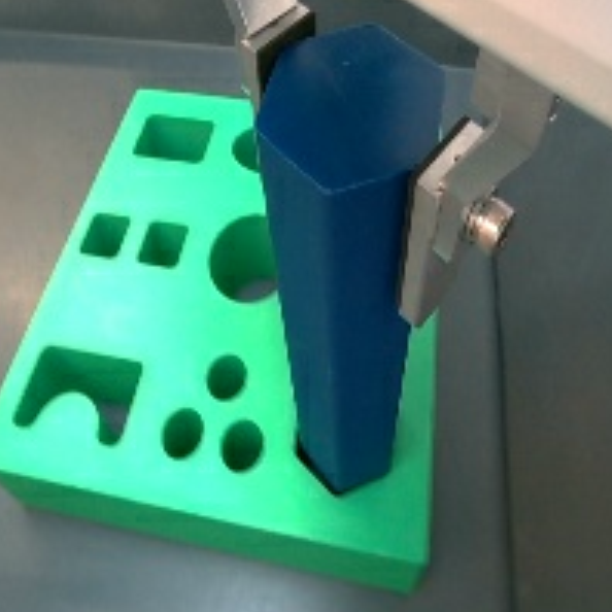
<question>At what distance from the camera does the point at (190,502) appear? Write numbers in words.</question>
<answer>Twenty-three centimetres</answer>
<question>Is the point at (251,153) nearer the camera than the point at (601,496) is?</question>
<answer>No</answer>
<question>I'm trying to tell which is farther from the camera, the point at (10,187) or the point at (335,480).</question>
<answer>The point at (10,187)</answer>
<question>Is it the case that the point at (279,375) is closer to the camera than the point at (344,338)?</question>
<answer>No</answer>
